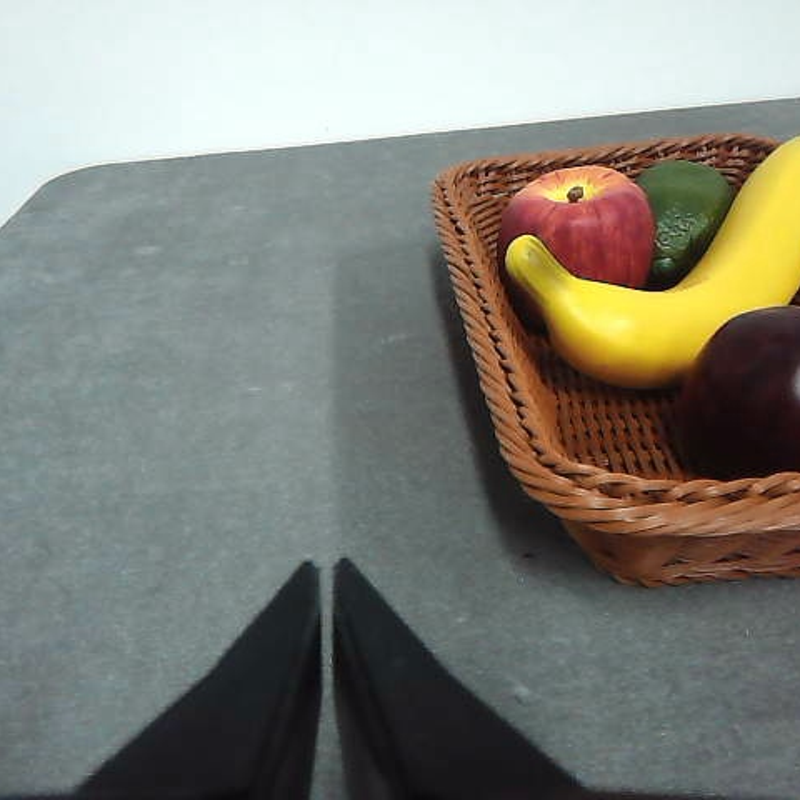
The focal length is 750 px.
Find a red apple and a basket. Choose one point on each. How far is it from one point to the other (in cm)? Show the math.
Red apple: pixel (590, 215), depth ≈ 32.6 cm
Basket: pixel (587, 445), depth ≈ 29.9 cm
Offset in the image plane ≈ 9.8 cm
Depth offset = 32.6 − 29.9 = 2.7 cm
Distance = √(offset in the image plane² + depth offset²) = √(9.8² + 2.7²) = 10.2 cm
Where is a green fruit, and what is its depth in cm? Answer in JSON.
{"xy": [690, 195], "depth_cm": 36.5}
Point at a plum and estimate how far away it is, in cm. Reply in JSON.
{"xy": [765, 390], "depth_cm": 24.3}
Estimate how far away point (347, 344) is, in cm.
40.0
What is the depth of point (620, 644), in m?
0.237
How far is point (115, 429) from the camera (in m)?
0.356
